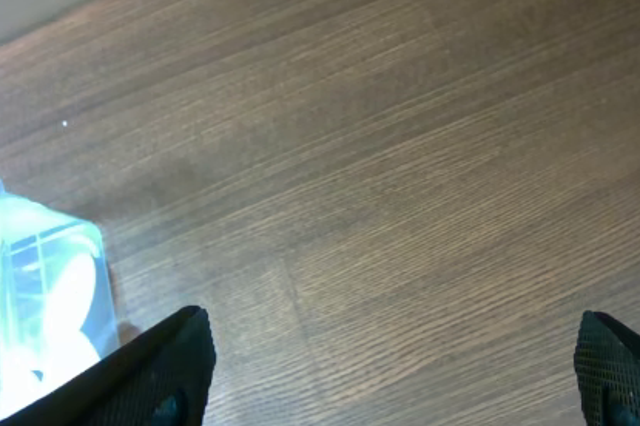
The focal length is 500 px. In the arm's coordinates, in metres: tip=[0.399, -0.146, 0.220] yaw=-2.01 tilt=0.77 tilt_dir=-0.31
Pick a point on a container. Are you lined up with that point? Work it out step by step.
Container: pixel (8, 303)
Where the gripper would land if it went straight down: (437, 326)
Offset right in the picture ≈ -0.217 m
Offset up in the picture ≈ 0.008 m
Picture right, in the arm's axes = (cos(yaw), sin(yaw)) = (cos(-2.01), sin(-2.01)) = (-0.425, -0.905)
Picture up, in the arm's axes = (-sin(yaw), cos(yaw)) = (0.905, -0.425)
Move = offset right * picture right + offset up * picture up = -0.217 * (-0.425, -0.905) + 0.008 * (0.905, -0.425) = (0.099, 0.193) m
Goal = tip + move = (0.399, -0.146) + (0.099, 0.193) = (0.498, 0.047) m
Distance to move = sqrt(0.099^2 + 0.193^2) = 0.217 m
Lined up (within 0.02 m)? 0.217 >= 0.02, so no
